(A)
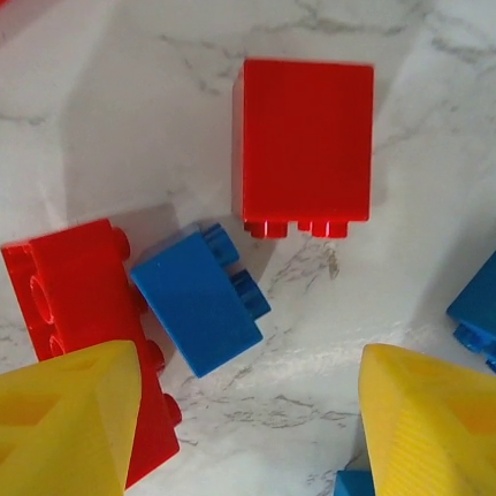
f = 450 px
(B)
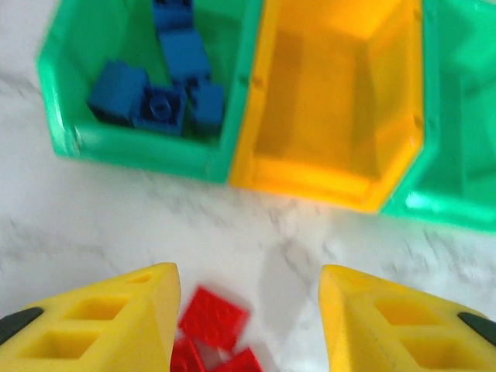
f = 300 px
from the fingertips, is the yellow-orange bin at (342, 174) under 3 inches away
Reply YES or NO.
NO
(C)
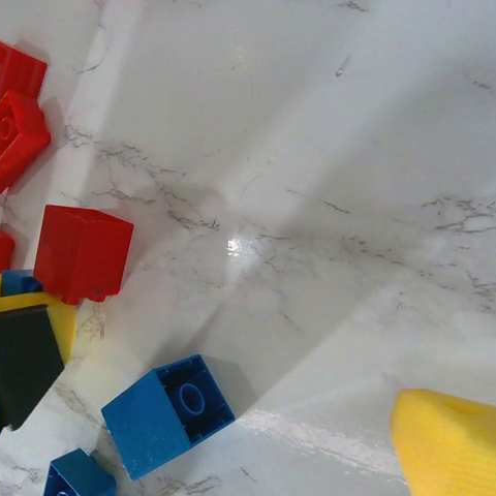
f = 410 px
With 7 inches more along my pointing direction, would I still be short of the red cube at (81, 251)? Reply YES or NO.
NO
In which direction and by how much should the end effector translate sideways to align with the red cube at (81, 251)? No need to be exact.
Left: 2 inches
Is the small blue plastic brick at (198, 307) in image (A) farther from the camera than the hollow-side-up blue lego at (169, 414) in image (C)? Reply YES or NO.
NO
